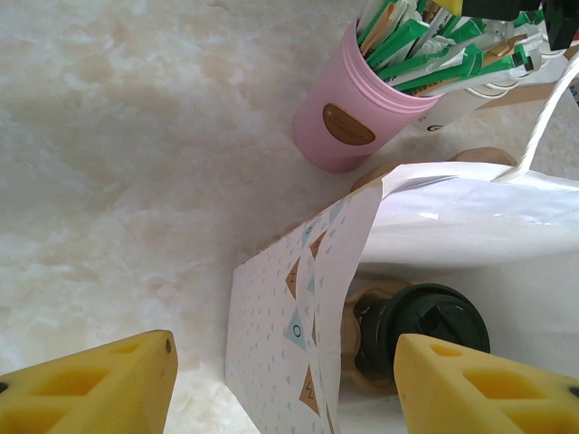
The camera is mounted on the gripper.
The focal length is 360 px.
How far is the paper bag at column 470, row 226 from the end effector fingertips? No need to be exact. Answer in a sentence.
The paper bag at column 470, row 226 sits 16 centimetres from the gripper's fingertips.
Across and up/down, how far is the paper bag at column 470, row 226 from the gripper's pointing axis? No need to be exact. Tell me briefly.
Go 11 centimetres right and 2 centimetres down.
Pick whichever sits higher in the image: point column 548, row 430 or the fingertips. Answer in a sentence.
In the image, the fingertips appear higher than point column 548, row 430.
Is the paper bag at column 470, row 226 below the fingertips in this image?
No.
